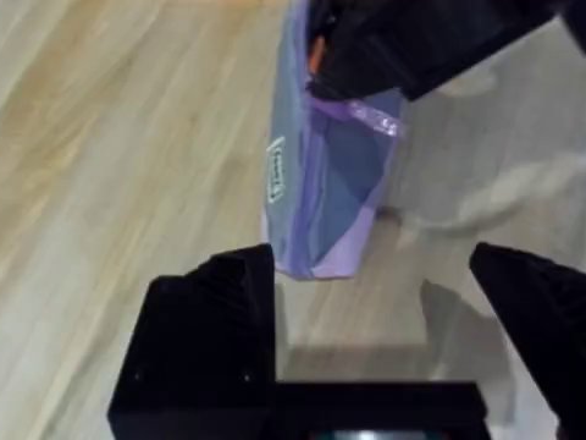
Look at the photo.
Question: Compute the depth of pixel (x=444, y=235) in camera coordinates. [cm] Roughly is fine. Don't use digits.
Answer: thirty-two centimetres

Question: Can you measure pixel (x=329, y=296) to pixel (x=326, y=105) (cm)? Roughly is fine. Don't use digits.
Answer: fourteen centimetres

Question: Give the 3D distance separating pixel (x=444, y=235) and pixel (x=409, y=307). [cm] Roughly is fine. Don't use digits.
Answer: six centimetres

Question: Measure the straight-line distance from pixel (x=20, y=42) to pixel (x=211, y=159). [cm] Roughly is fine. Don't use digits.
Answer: twenty-three centimetres

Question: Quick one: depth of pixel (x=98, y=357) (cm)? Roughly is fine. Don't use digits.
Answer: thirty-one centimetres

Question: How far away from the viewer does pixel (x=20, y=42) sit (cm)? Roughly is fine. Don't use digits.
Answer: forty-one centimetres

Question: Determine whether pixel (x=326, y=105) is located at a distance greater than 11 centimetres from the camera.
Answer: yep

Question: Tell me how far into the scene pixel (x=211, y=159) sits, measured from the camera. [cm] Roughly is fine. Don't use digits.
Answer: thirty-six centimetres

